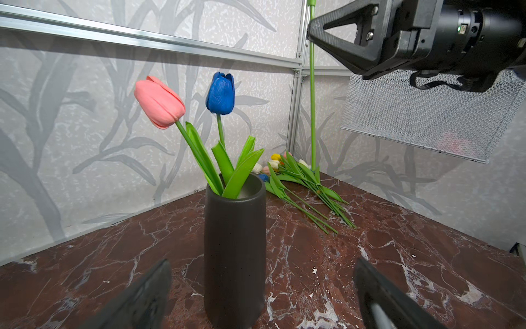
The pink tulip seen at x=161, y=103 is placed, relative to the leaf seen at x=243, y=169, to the left in this shot.
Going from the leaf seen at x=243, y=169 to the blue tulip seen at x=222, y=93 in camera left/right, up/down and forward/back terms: 1.0 inches left, 3.1 inches up and 0.4 inches forward.
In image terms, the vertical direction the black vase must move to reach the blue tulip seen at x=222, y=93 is up.
